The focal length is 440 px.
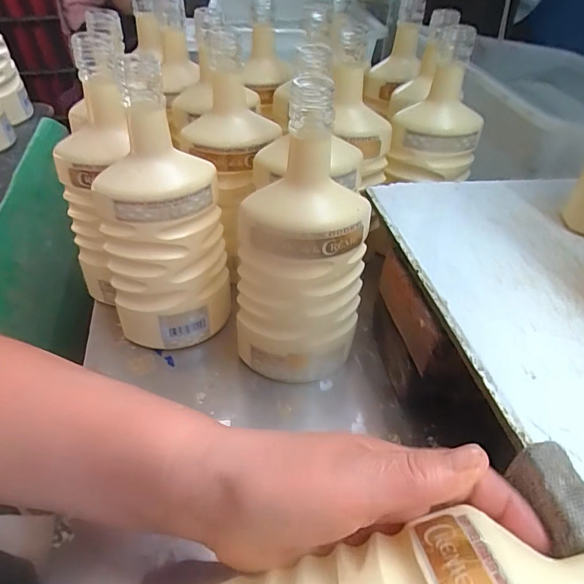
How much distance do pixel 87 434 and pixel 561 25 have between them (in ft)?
4.130

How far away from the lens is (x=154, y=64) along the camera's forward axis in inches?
11.94

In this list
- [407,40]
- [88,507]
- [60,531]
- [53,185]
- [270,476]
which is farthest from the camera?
[53,185]

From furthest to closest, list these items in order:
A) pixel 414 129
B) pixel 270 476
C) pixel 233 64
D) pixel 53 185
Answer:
pixel 53 185 → pixel 414 129 → pixel 233 64 → pixel 270 476

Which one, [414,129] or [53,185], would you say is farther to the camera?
[53,185]

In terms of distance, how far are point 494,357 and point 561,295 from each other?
3.92 inches

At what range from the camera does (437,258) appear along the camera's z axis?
14.79 inches

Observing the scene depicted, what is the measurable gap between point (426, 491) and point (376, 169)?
0.369m

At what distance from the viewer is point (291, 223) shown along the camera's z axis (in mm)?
319

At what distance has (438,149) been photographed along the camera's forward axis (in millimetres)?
465

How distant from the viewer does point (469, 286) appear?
343 millimetres

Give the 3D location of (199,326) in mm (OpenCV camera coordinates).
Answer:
(-91, 34, 437)

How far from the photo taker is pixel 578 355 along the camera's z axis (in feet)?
0.965

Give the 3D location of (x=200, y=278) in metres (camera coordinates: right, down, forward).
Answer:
(-0.083, -0.012, 0.402)

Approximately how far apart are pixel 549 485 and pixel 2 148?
809mm

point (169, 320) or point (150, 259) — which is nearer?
point (150, 259)

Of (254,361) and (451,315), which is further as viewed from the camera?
(254,361)

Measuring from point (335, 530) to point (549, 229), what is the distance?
0.360 m

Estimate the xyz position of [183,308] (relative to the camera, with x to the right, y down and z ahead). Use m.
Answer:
(-0.100, 0.015, 0.410)

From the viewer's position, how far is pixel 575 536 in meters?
0.183

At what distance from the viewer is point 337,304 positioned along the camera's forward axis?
36.8 centimetres

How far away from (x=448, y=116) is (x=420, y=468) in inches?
15.77

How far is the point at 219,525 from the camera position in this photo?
194 millimetres
